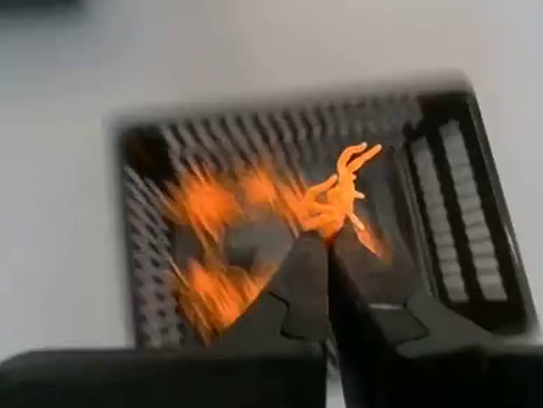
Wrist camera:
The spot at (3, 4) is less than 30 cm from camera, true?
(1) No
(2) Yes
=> (2)
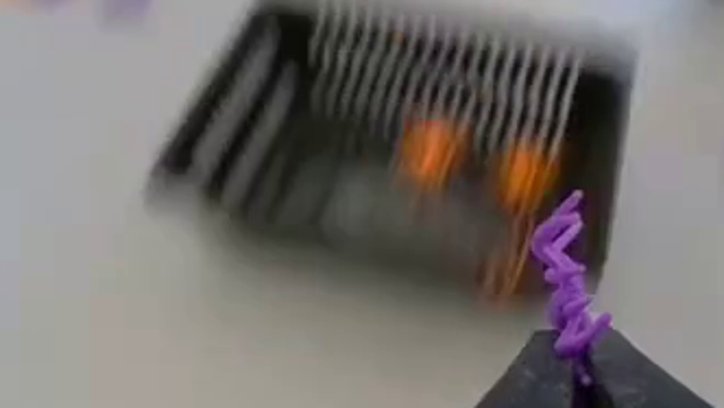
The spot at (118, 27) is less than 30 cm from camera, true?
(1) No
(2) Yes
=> (1)
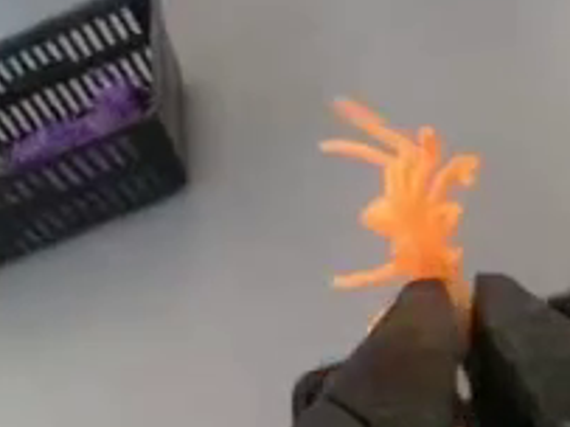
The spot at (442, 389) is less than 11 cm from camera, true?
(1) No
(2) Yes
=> (2)
